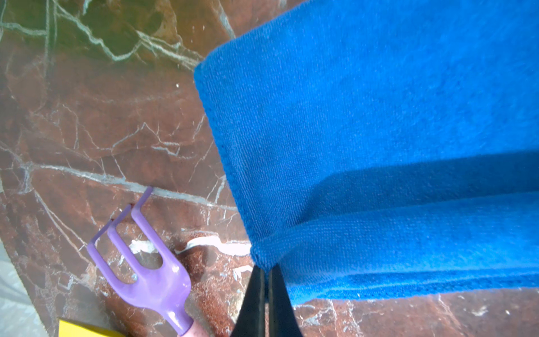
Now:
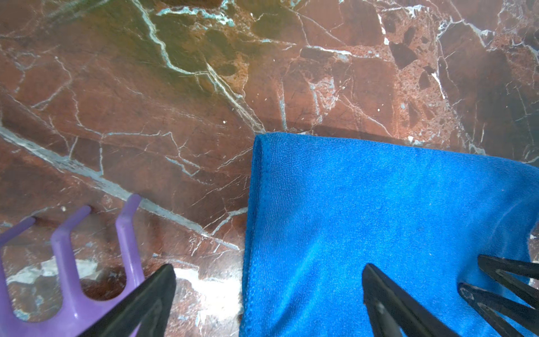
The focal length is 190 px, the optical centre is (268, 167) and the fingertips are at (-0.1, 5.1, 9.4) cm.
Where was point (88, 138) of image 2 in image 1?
[106, 155]
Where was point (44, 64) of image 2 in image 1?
[62, 114]
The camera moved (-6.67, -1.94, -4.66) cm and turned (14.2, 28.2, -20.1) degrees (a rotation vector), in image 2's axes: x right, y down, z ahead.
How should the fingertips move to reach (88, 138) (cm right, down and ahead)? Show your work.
Same point in image 1: (106, 155)
Lens distortion: small
With the camera's turn undone = (106, 155) rotated by (-14.2, -28.2, 20.1) degrees = (-166, 80)
Shift in x = -166 − 88 = -254 px
Pixels from centre = -166 − 268 = -434 px
Depth = (focal length × move right − pixels from centre × move ahead) ÷ shift = (190 × (-6.67) − (-434) × (-4.66)) ÷ (-254) = (-1267.3 − 2022.44) ÷ (-254) = -3289.74 ÷ (-254) = 13.0 cm
Right of the camera = (x − centre x) × depth ÷ focal length = (88 − 268) × 13.0 ÷ 190 = -12.3 cm
Down from the camera = (y − centre y) × depth ÷ focal length = (138 − 167) × 13.0 ÷ 190 = -2.0 cm
Offset = (right, down, depth) − fingertips = (-12.3, -2.0, 13.0) − (-0.1, 5.1, 9.4) = (-12.2, -7.1, 3.6) cm
Would the fingertips close on that exact spot? no
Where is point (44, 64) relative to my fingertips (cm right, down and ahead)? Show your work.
Same point in image 1: (62, 114)
Lens distortion: small
With the camera's turn undone = (62, 114) rotated by (-14.2, -28.2, 20.1) degrees = (-243, -36)
Shift in x = -243 − 44 = -287 px
Pixels from centre = -243 − 268 = -511 px
Depth = (focal length × move right − pixels from centre × move ahead) ÷ shift = (190 × (-6.67) − (-511) × (-4.66)) ÷ (-287) = (-1267.3 − 2381.26) ÷ (-287) = -3648.56 ÷ (-287) = 12.7 cm
Right of the camera ≈ -15.1 cm
Down from the camera ≈ -6.5 cm
Offset = (right, down, depth) − fingertips = (-15.1, -6.5, 12.7) − (-0.1, 5.1, 9.4) = (-15.0, -11.6, 3.3) cm
Would the fingertips close on that exact spot? no
